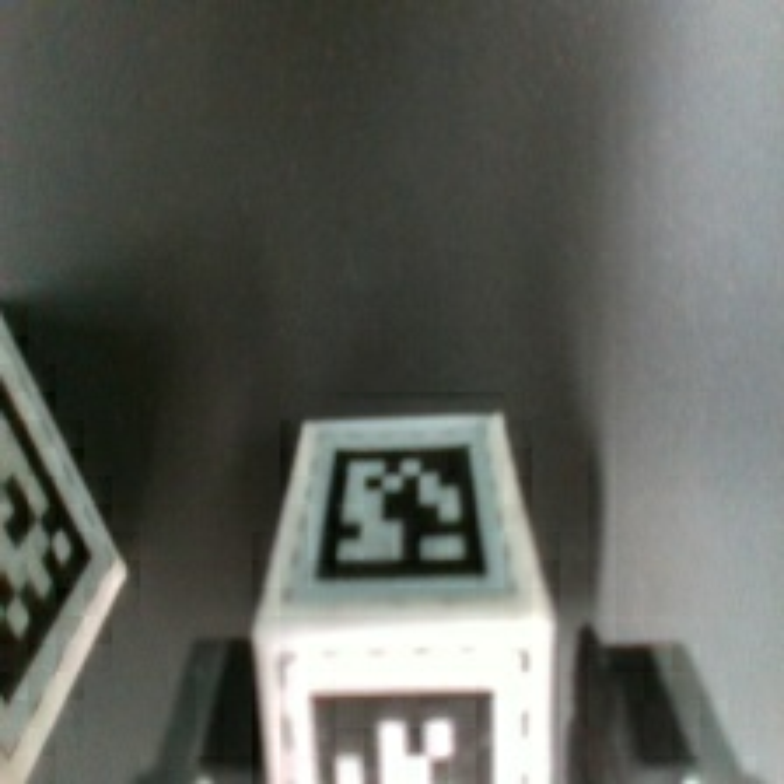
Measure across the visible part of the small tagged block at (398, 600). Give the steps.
Real size ≈ 3.1 cm
Edges: (264, 600), (547, 600)
Size in the image = 547 − 264 = 283 px
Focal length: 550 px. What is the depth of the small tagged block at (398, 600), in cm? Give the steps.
Depth = focal length × real size / size in the image = 550 × 3.1 / 283 = 6.0 cm
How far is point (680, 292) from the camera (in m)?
0.082
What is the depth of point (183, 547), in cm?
9.1
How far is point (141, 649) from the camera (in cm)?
9.4
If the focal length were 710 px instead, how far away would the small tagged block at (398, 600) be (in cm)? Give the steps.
Depth = focal length × real size / size in the image = 710 × 3.1 / 283 = 7.8 cm
